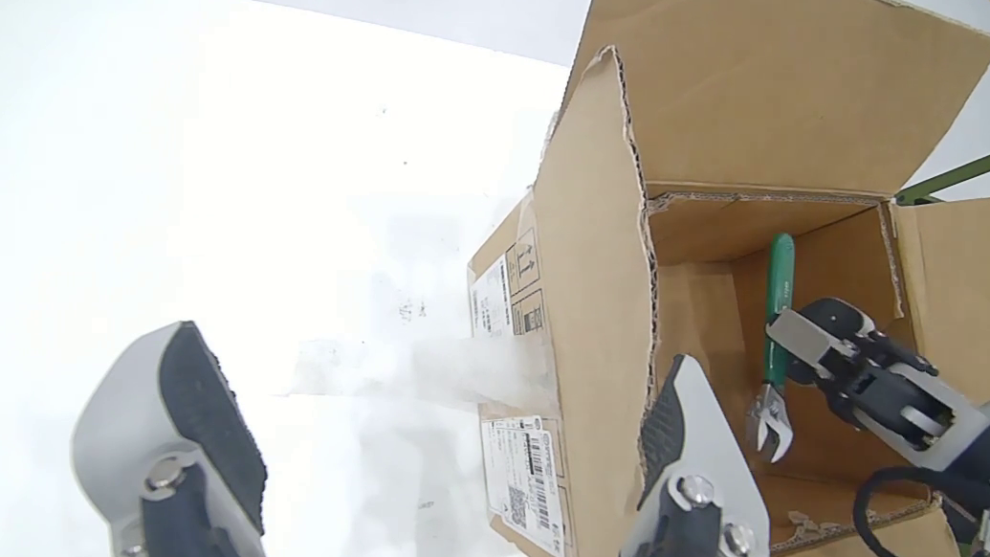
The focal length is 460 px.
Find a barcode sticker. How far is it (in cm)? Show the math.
Position in the image: (520, 468)
Opposite edges: (514, 418), (528, 539)
Apparent size = sqrt((528 - 514)^2 + (539 - 418)^2) = 122 px
Physical size: about 7.5 cm
Distance = focal length * physical size / apparent size = 460 * 7.5 / 122 = 28.3 cm
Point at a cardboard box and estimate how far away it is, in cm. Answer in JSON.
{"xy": [741, 100], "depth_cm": 25.1}
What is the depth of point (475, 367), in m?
0.402
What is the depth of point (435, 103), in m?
0.436
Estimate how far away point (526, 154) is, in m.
0.450
